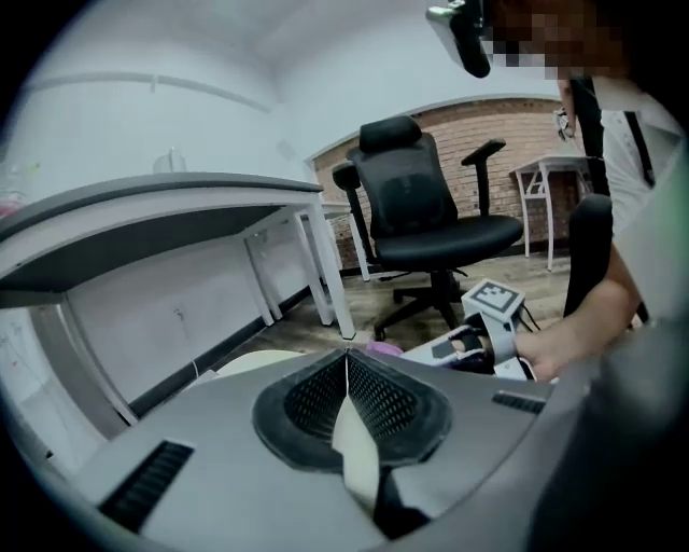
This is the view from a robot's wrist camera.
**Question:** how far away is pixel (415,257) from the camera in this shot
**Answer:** 41.9 cm

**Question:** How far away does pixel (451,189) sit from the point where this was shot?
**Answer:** 122.2 cm

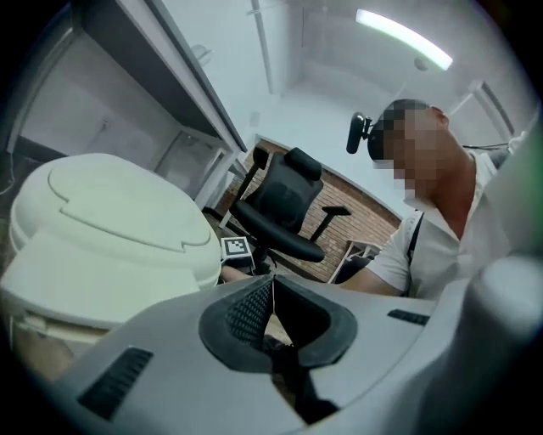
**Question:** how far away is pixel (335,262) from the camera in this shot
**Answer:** 157.3 cm

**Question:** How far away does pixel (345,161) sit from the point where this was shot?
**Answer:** 156.7 cm

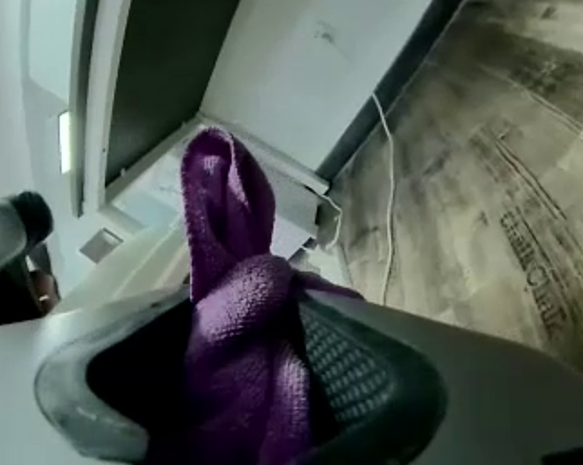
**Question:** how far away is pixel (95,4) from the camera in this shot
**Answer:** 25.9 cm

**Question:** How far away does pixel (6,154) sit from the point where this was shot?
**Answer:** 171.6 cm

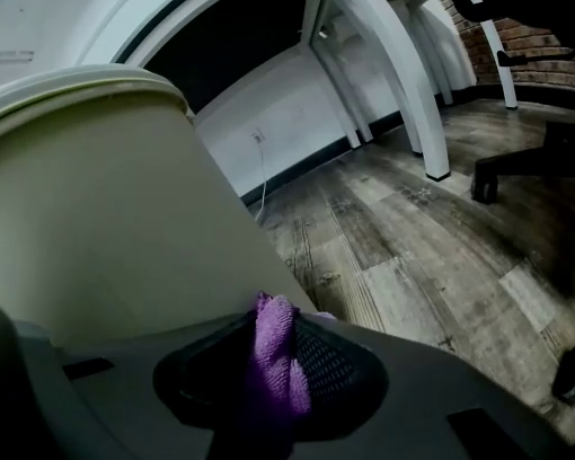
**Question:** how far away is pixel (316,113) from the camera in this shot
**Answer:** 94.6 cm

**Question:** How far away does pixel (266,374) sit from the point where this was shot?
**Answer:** 7.8 cm

